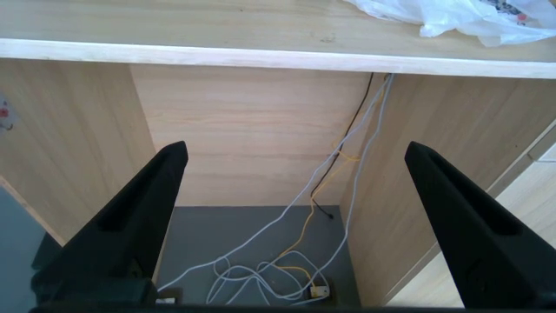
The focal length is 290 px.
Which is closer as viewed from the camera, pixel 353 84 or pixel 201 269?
pixel 353 84

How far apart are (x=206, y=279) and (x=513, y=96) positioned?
105.3cm

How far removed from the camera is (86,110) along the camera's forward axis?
62.2cm

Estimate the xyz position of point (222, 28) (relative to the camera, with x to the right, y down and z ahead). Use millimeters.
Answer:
(-62, -143, 311)

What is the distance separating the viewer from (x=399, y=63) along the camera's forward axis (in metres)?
0.284

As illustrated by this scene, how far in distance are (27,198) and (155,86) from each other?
474 millimetres

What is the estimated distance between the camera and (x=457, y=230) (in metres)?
0.095

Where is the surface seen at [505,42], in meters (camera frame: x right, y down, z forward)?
(0.231, -0.123, 0.299)

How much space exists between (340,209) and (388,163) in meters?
0.480

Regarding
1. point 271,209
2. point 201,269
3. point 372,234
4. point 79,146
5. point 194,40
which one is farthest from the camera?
point 271,209

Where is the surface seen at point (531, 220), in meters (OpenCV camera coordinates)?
(0.470, 0.110, 0.548)

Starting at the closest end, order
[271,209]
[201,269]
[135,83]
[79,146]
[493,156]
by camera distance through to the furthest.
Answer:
[493,156] → [79,146] → [135,83] → [201,269] → [271,209]

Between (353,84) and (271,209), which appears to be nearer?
(353,84)

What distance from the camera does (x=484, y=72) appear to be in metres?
0.294

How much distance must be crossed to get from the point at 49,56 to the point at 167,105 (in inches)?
26.09

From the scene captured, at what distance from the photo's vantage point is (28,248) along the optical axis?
41.10 inches

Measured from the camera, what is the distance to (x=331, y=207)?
1.312 metres

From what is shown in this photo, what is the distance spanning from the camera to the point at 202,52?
0.876ft

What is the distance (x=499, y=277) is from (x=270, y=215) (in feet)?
3.984

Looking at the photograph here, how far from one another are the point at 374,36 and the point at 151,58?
0.236 m

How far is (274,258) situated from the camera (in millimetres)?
1151

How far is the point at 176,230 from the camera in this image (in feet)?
3.932

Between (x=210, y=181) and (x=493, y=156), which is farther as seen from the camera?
(x=210, y=181)
